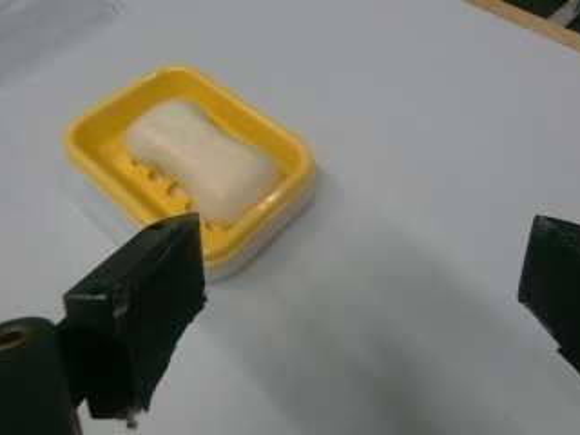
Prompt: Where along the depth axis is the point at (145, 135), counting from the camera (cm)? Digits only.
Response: 22.4

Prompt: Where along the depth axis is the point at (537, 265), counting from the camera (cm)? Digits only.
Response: 7.9

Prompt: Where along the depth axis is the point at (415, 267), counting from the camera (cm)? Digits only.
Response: 21.9

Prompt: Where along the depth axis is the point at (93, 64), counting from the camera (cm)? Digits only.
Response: 31.9

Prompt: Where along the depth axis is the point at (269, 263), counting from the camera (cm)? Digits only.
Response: 22.4

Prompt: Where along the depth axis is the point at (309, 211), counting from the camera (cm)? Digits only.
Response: 24.1

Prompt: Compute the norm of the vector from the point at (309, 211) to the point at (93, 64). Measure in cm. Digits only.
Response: 21.6

